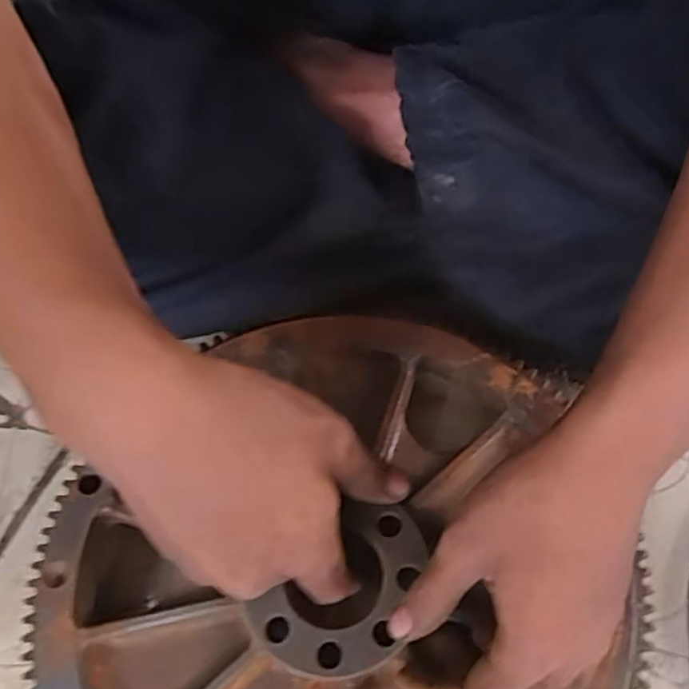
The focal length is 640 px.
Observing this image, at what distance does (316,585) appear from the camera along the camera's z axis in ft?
0.941

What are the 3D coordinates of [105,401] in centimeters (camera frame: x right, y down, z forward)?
(-7.8, 2.2, 22.4)

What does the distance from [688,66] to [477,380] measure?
0.184 meters

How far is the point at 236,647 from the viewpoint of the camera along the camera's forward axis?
32.2 centimetres

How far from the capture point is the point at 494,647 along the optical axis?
248 mm

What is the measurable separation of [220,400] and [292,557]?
0.075m

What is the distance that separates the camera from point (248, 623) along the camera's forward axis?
318 millimetres

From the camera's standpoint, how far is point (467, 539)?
253mm

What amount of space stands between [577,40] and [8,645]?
453 millimetres

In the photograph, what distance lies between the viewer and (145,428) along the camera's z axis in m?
0.227

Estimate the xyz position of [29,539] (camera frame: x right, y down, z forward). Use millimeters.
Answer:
(-189, 123, 400)

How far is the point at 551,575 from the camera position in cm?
23.2

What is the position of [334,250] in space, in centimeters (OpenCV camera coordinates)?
(-0.3, -4.9, 37.5)

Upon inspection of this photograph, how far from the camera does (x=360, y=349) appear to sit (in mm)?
384

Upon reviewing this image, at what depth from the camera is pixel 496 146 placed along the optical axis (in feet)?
1.160

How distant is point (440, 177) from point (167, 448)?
0.744 feet
